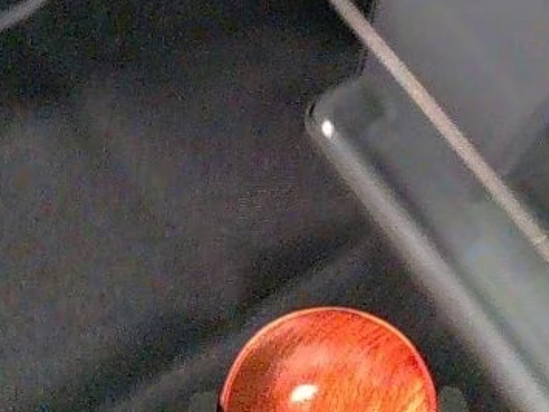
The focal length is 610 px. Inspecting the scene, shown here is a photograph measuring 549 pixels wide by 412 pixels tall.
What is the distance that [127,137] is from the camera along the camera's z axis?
23.9cm

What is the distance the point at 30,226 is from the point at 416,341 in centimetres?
14.5

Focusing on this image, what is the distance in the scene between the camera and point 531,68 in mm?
131

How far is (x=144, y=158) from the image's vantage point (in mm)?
235

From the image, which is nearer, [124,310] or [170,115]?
[124,310]

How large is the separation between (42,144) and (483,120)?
165mm

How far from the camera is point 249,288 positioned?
21.7 centimetres

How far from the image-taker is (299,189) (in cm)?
23.2

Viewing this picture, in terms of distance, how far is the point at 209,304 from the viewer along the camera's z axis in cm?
21.4

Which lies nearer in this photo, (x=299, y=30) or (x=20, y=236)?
(x=20, y=236)

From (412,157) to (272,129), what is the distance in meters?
0.057

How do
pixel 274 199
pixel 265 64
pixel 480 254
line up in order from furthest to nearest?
pixel 265 64
pixel 274 199
pixel 480 254

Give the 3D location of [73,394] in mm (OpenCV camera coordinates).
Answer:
(-66, 62, 202)

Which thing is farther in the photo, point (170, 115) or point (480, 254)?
point (170, 115)

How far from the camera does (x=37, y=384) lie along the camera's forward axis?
0.203 m

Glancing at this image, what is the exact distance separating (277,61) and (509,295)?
130 mm

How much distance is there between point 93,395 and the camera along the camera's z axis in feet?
0.664

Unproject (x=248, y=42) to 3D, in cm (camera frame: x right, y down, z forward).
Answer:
(-1.1, -7.0, 25.8)

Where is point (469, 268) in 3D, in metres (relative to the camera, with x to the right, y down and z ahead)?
(0.066, 0.021, 0.207)

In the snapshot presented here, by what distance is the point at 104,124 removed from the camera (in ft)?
0.790

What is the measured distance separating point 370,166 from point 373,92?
0.031 m

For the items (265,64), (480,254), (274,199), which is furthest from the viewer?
(265,64)

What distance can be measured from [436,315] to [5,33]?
0.208m
